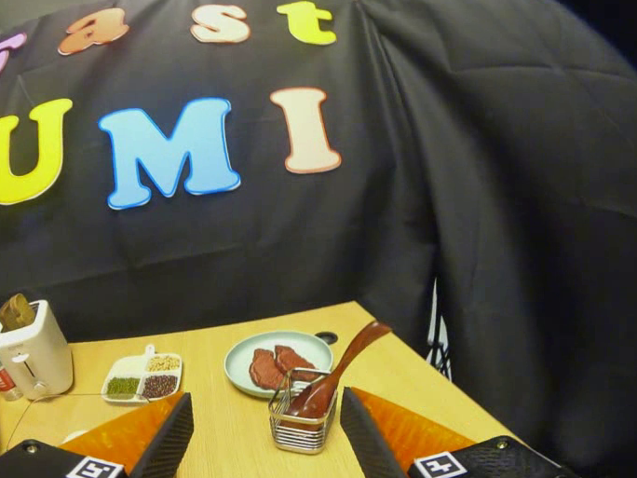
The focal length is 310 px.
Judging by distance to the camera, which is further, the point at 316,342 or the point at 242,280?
the point at 242,280

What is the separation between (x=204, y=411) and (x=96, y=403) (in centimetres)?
21.3

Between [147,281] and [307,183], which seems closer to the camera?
[147,281]

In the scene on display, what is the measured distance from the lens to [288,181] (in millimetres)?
842

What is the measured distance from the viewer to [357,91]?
3.004ft

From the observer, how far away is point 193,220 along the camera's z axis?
0.731m

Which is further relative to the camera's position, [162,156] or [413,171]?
[413,171]

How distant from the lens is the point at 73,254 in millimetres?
580

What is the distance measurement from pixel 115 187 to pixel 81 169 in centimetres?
11.5

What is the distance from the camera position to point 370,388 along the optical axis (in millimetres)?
451

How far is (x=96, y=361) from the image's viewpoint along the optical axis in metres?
0.478

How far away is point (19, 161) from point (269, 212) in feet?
2.425

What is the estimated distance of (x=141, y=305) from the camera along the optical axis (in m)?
0.682

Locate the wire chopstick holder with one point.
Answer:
[299, 428]

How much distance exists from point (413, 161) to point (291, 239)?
487 mm

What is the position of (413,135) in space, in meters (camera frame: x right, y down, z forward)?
(0.320, -0.385, 0.911)

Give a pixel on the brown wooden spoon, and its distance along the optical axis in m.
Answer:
[341,367], 0.347 m

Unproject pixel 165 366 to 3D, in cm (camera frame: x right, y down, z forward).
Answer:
(-29.1, 28.0, 48.4)

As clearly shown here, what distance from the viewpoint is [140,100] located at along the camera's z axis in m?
0.624
